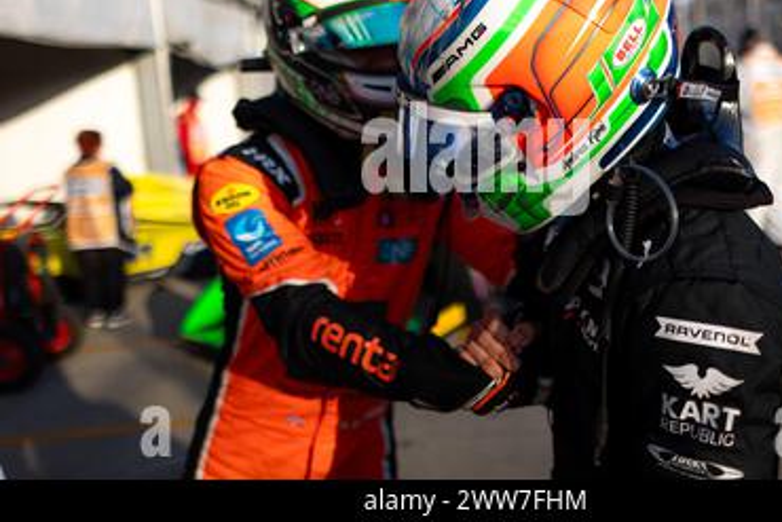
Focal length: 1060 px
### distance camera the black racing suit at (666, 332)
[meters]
0.93 m.

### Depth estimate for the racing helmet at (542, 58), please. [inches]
40 in.

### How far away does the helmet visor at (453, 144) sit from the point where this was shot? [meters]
1.04 m.

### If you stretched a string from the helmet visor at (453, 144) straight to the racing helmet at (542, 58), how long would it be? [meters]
0.12 m.

